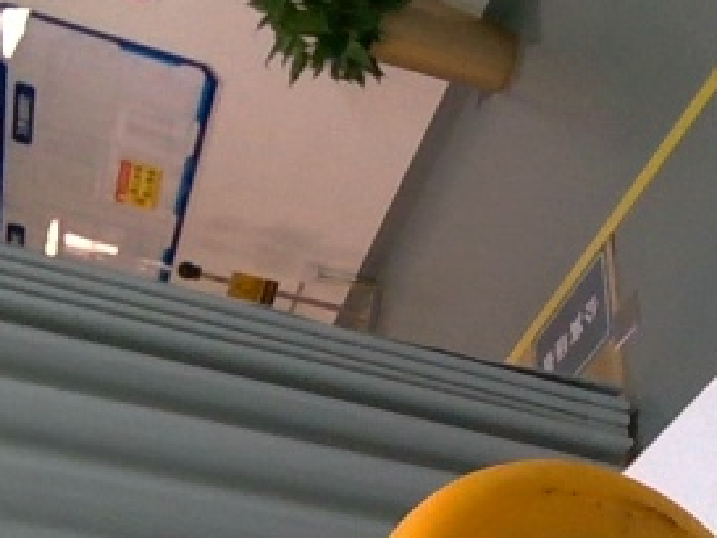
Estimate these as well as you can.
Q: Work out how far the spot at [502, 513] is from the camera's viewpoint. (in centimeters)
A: approx. 8.0 centimeters
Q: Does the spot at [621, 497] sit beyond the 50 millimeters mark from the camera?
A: yes
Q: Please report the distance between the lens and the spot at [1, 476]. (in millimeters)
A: approx. 1784 millimeters
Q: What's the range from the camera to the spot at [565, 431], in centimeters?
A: approx. 222.7 centimeters
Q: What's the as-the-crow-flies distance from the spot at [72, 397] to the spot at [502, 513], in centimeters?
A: approx. 191.1 centimeters
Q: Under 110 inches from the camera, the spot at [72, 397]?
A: yes
